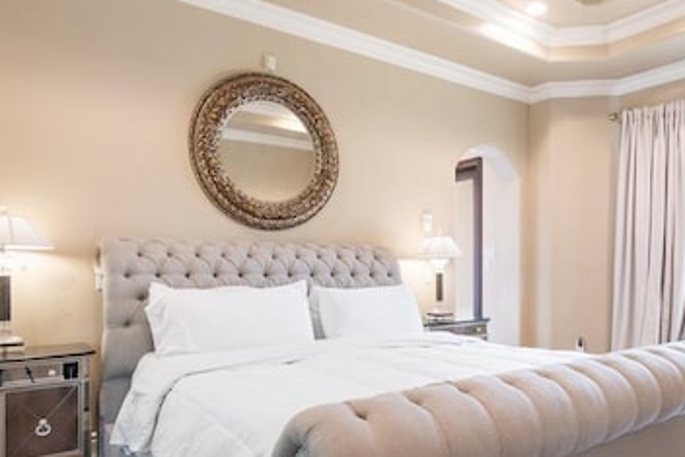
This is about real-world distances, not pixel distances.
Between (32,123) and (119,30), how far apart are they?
0.72 meters

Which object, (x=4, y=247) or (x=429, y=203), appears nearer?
(x=4, y=247)

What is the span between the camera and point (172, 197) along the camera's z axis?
334 centimetres

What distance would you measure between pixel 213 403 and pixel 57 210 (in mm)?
1786

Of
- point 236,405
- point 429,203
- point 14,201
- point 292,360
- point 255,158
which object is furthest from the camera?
point 429,203

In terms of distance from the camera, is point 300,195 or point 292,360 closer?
point 292,360

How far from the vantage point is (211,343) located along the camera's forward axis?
266 cm

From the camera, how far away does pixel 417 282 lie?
4.39 meters

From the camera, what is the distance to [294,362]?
235 cm

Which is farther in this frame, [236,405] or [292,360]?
[292,360]

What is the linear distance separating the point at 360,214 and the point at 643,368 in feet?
8.64

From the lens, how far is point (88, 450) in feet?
8.61

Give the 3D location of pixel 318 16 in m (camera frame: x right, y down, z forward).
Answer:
(-0.14, -1.43, 3.81)

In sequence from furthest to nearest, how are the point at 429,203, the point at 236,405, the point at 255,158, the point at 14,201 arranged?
the point at 429,203 → the point at 255,158 → the point at 14,201 → the point at 236,405

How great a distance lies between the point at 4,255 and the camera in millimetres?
2868

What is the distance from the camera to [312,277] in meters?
3.53

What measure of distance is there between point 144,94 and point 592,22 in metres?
3.40

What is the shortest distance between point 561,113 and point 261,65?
2.87 meters

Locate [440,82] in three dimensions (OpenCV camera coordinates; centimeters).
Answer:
(86, -123, 458)

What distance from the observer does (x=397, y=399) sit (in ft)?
3.75

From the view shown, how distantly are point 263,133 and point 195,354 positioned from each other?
1.66 metres

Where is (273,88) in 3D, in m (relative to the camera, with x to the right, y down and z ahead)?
(-0.43, -0.90, 3.65)

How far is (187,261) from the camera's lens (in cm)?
316
